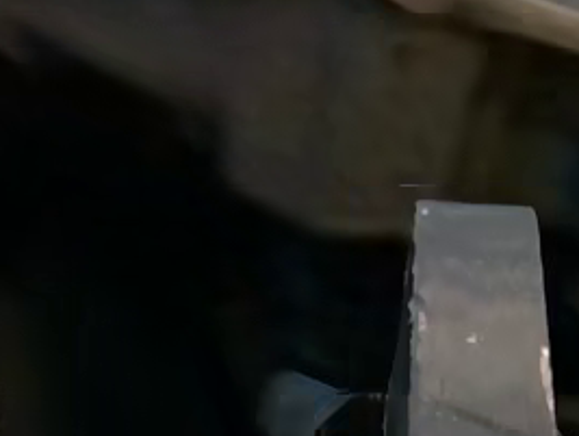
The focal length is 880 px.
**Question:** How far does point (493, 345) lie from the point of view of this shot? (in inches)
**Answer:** 3 inches

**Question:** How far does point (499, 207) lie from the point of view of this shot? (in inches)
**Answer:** 3 inches

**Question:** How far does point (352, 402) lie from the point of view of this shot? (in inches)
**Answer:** 4 inches

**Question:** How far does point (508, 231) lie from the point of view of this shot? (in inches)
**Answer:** 3 inches

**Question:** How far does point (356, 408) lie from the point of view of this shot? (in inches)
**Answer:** 4 inches

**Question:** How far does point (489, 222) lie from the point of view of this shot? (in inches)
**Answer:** 3 inches

